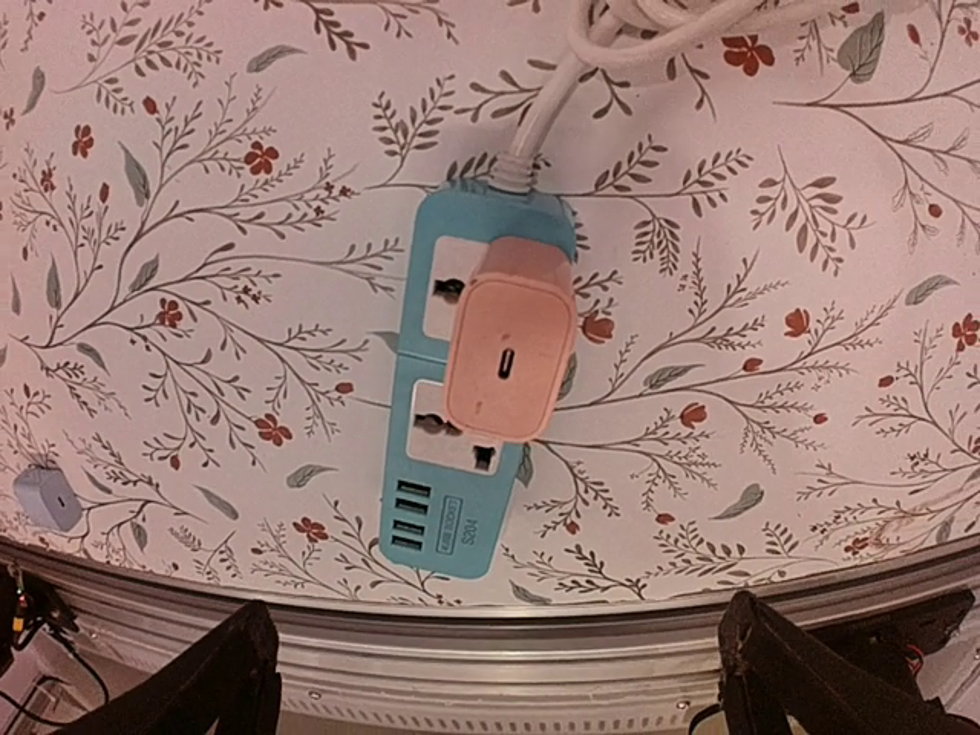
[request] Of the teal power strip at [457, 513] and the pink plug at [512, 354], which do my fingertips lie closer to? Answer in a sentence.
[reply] Relative to the fingertips, the closer of the teal power strip at [457, 513] and the pink plug at [512, 354] is the pink plug.
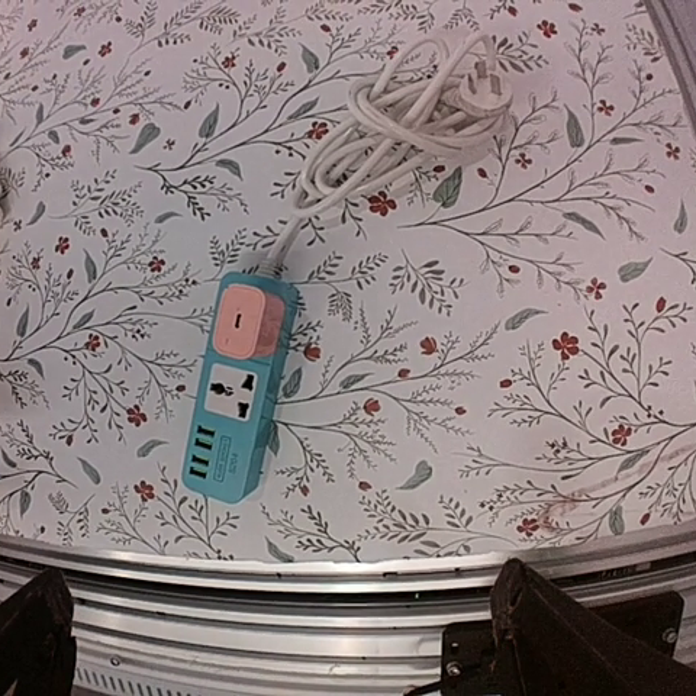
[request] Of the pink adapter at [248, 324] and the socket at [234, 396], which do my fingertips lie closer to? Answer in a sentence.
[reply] Relative to the fingertips, the closer of the pink adapter at [248, 324] and the socket at [234, 396] is the pink adapter.
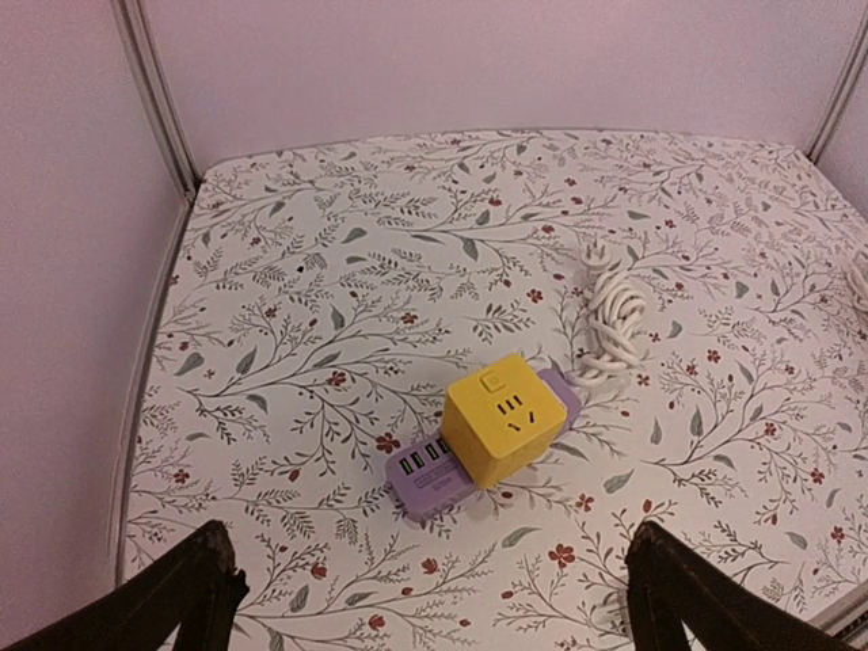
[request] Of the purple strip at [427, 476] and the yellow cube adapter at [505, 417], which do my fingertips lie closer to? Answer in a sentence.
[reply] Relative to the fingertips, the closer of the purple strip at [427, 476] and the yellow cube adapter at [505, 417] is the yellow cube adapter.
